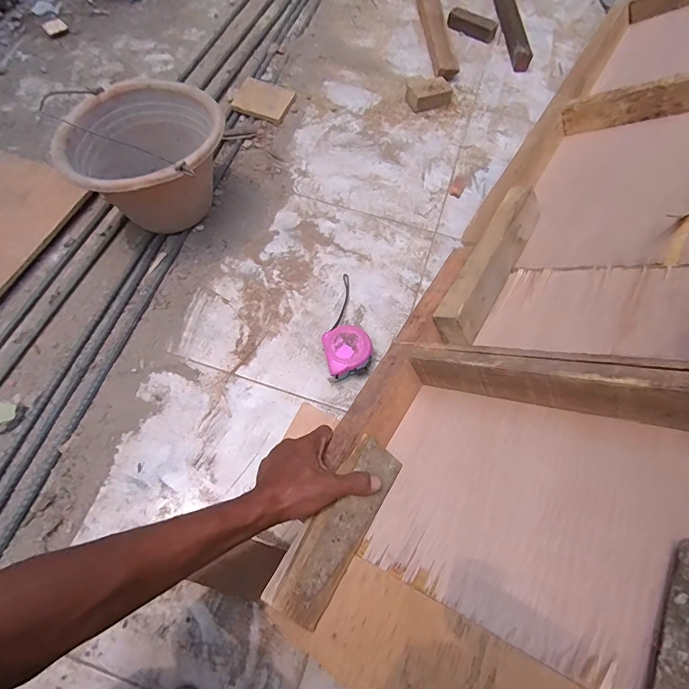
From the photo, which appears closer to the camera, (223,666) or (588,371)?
(588,371)

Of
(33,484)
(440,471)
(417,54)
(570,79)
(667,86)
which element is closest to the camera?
(440,471)

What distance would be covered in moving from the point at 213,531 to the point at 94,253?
2.117 feet

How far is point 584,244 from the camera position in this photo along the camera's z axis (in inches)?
24.40

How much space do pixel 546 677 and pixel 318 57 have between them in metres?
1.264

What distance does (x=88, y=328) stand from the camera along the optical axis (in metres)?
0.718

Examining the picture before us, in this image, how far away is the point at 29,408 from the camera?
651mm

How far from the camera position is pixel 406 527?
17.19 inches

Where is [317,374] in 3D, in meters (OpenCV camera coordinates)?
(-0.044, 0.050, 0.702)

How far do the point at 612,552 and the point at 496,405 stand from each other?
18.3 cm

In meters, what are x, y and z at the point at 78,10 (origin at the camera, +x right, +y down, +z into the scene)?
(-0.715, -0.895, 1.156)

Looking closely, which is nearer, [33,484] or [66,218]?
[33,484]

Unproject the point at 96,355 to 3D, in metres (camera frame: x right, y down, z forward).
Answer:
(-0.402, 0.018, 0.699)

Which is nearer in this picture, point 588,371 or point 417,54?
point 588,371

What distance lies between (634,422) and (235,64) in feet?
3.756

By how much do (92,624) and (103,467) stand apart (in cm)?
36.0

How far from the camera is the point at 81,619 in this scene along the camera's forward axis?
29.4 centimetres

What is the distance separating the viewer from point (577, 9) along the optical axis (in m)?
1.253

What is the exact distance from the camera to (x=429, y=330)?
566 millimetres

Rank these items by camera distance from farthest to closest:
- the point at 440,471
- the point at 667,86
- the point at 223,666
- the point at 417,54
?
the point at 417,54 → the point at 667,86 → the point at 223,666 → the point at 440,471

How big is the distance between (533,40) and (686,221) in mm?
894

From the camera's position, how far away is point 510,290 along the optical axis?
2.023ft

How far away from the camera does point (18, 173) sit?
2.785 feet
